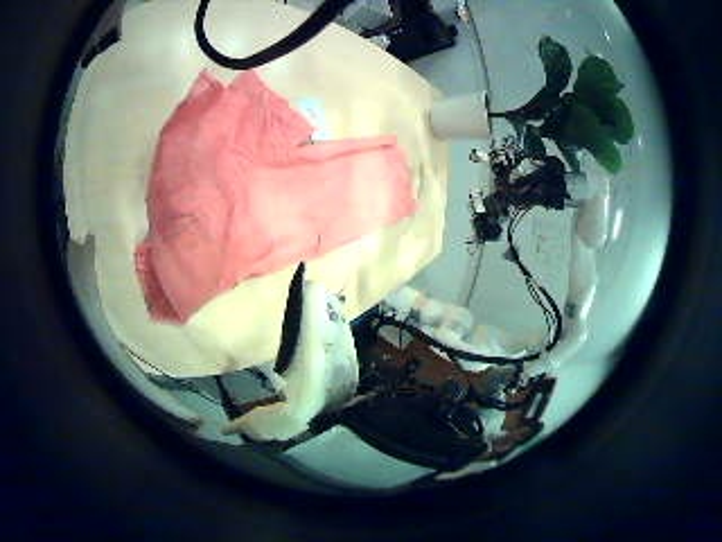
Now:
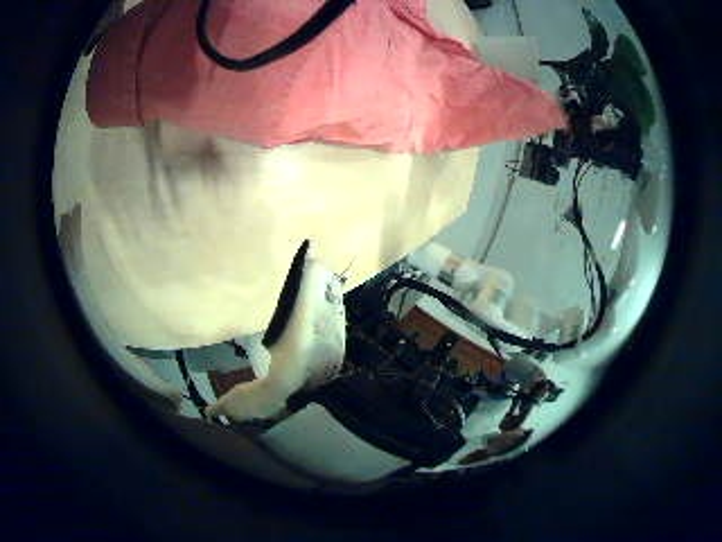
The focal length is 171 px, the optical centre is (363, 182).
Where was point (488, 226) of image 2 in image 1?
[473, 256]
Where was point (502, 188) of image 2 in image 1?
hidden
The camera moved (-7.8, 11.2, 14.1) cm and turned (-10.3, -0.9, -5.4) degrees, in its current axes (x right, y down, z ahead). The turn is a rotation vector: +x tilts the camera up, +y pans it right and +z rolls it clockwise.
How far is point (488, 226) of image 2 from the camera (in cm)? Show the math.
Same point in image 1: (473, 256)
Lens distortion: too large to triangulate
Depth ≈ 98.3 cm
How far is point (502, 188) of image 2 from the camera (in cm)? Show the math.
Same point in image 1: hidden, so can't triangulate
Depth ≈ 89.2 cm
